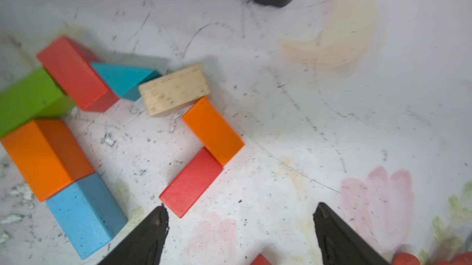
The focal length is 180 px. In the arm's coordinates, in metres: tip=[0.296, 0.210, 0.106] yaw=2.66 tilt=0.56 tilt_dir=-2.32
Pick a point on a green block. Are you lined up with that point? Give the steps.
Green block: pixel (35, 98)
Where the gripper would land: (225, 171)
Error right in the picture ≈ -0.164 m
Error up in the picture ≈ 0.066 m
Picture right, in the arm's axes = (cos(yaw), sin(yaw)) = (cos(2.66), sin(2.66)) = (-0.886, 0.463)
Picture up, in the arm's axes = (-sin(yaw), cos(yaw)) = (-0.463, -0.886)
Move = error right × picture right + error up × picture up = -0.164 × (-0.886, 0.463) + 0.066 × (-0.463, -0.886) = (0.115, -0.134) m
Goal = tip + move = (0.296, 0.210) + (0.115, -0.134) = (0.411, 0.076) m
Length of the move = √(0.115² + (-0.134)²) = 0.177 m
Lined up (within 0.02 m)? 0.177 ≥ 0.02, so no
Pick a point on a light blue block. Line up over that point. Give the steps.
Light blue block: pixel (85, 209)
Where the gripper would land: (225, 171)
Error right in the picture ≈ -0.123 m
Error up in the picture ≈ -0.022 m
Picture right, in the arm's axes = (cos(yaw), sin(yaw)) = (cos(2.66), sin(2.66)) = (-0.886, 0.463)
Picture up, in the arm's axes = (-sin(yaw), cos(yaw)) = (-0.463, -0.886)
Move = error right × picture right + error up × picture up = -0.123 × (-0.886, 0.463) + (-0.022) × (-0.463, -0.886) = (0.119, -0.037) m
Goal = tip + move = (0.296, 0.210) + (0.119, -0.037) = (0.415, 0.173) m
Length of the move = √(0.119² + (-0.037)²) = 0.125 m
Lined up before moving (within 0.02 m)? 0.125 ≥ 0.02, so no
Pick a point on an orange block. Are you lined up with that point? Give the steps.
Orange block: pixel (44, 151)
Where the gripper would land: (225, 171)
Error right in the picture ≈ -0.155 m
Error up in the picture ≈ 0.025 m
Picture right, in the arm's axes = (cos(yaw), sin(yaw)) = (cos(2.66), sin(2.66)) = (-0.886, 0.463)
Picture up, in the arm's axes = (-sin(yaw), cos(yaw)) = (-0.463, -0.886)
Move = error right × picture right + error up × picture up = -0.155 × (-0.886, 0.463) + 0.025 × (-0.463, -0.886) = (0.126, -0.094) m
Goal = tip + move = (0.296, 0.210) + (0.126, -0.094) = (0.422, 0.116) m
Length of the move = √(0.126² + (-0.094)²) = 0.157 m
Lined up (within 0.02 m)? 0.157 ≥ 0.02, so no
